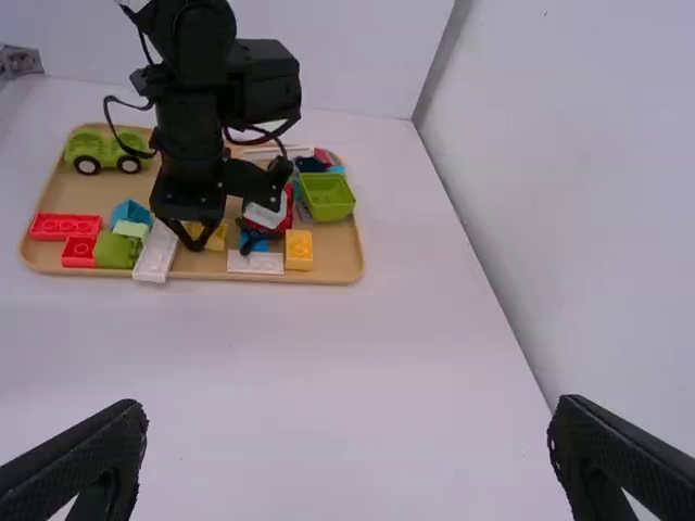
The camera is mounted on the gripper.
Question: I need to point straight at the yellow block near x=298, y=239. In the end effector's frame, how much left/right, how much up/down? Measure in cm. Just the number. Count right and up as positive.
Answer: (-6.5, -12.6)

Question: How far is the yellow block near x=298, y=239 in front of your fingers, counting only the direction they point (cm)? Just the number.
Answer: 41.4

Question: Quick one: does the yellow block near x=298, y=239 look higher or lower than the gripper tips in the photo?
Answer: higher

